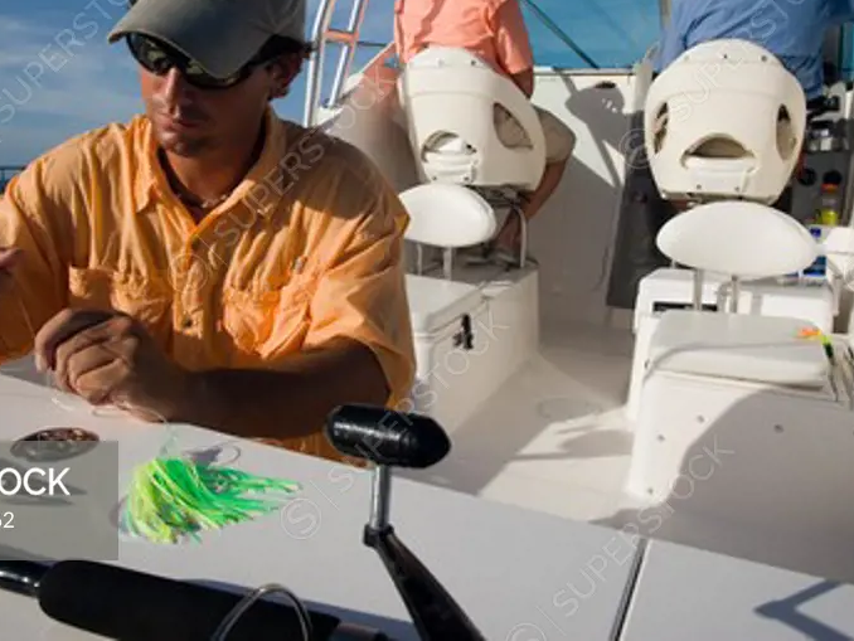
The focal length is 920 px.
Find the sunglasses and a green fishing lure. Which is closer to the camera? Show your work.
Sunglasses: pixel (184, 63), depth ≈ 98.2 cm
Green fishing lure: pixel (194, 498), depth ≈ 67.5 cm
Depths: 67.5 < 98.2
Closer: green fishing lure
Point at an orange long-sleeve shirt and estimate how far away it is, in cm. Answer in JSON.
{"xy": [213, 266], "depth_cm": 104.8}
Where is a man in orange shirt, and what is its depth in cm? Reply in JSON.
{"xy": [189, 224], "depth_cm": 104.5}
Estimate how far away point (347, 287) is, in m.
0.997
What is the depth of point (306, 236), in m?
1.058
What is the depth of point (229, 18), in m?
0.975
